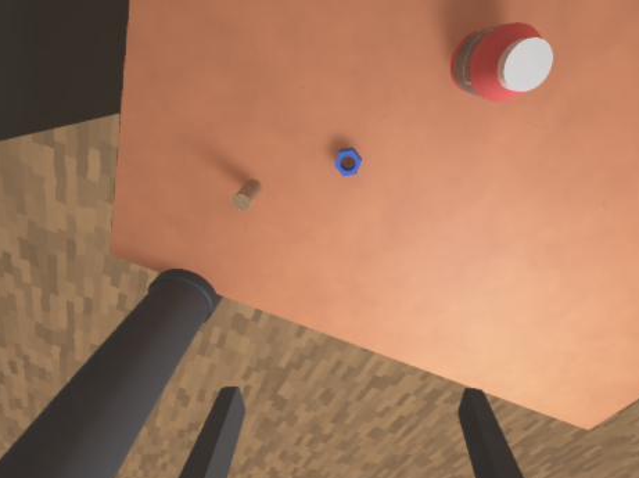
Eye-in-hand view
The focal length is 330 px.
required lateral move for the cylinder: Left
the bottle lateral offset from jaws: 99 mm right
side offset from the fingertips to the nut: 10 mm left
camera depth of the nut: 354 mm
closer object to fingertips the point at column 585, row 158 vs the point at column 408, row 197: The point at column 408, row 197
